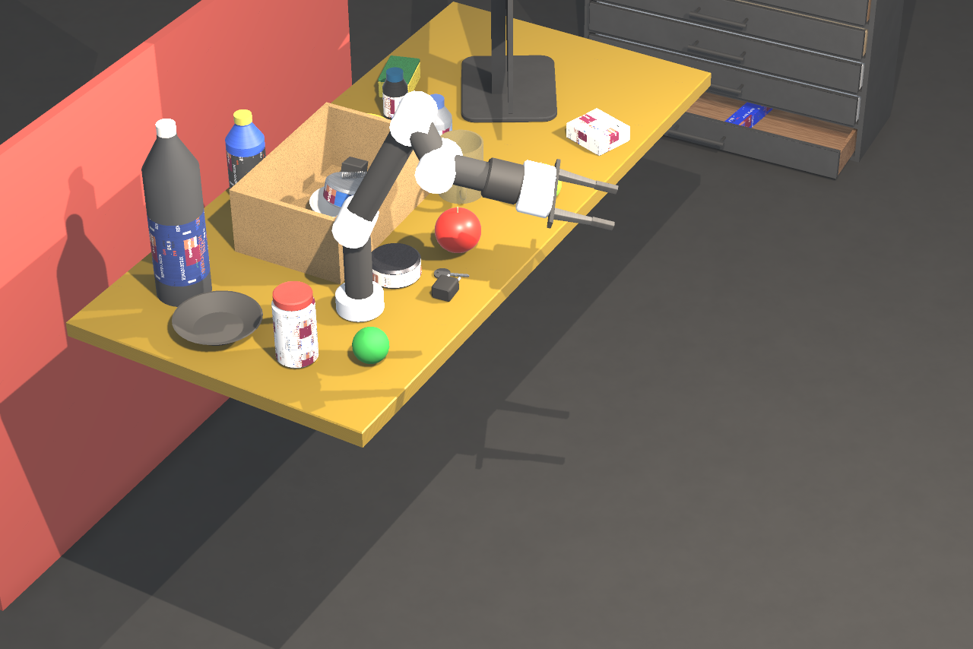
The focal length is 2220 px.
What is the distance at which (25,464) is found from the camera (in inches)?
154.57

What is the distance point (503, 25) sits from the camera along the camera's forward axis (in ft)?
12.76

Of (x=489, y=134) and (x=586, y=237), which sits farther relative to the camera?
(x=586, y=237)

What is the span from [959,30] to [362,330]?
279.4 centimetres

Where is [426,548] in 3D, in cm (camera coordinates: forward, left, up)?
(412.5, 11.2, -41.6)

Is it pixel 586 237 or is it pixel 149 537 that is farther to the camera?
pixel 586 237

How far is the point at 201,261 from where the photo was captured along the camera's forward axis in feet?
11.35

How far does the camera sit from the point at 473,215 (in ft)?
11.72

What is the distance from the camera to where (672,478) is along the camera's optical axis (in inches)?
168.33

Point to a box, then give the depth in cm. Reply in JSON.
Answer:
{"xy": [597, 131], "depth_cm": 383.3}

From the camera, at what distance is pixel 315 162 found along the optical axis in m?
3.75

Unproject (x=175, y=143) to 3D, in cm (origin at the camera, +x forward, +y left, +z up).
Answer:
(334.3, 46.9, 27.3)

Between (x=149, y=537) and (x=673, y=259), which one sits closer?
(x=149, y=537)

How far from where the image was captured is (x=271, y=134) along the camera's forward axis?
4322 mm

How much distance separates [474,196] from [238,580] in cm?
88.1

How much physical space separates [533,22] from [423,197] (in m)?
2.07

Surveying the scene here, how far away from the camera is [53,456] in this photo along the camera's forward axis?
157.31 inches

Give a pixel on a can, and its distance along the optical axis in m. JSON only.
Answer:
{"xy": [395, 265], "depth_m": 3.512}

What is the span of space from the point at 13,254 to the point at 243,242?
419 millimetres
